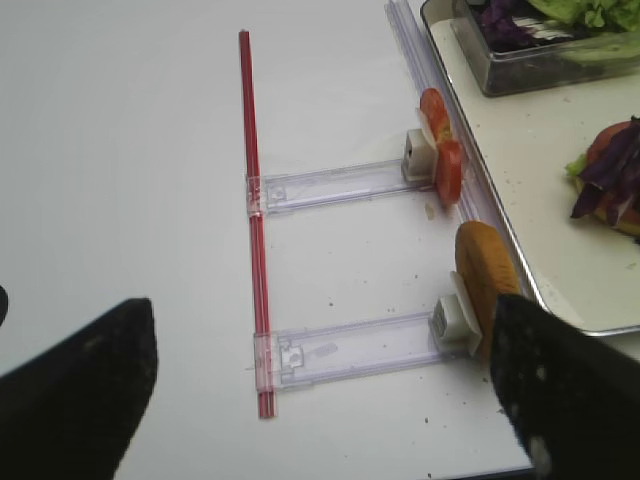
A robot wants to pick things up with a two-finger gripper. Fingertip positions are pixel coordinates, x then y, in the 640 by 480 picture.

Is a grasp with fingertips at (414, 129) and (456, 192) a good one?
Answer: No

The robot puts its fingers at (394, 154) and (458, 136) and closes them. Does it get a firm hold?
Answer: Yes

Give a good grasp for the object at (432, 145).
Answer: [[397, 162], [463, 148]]

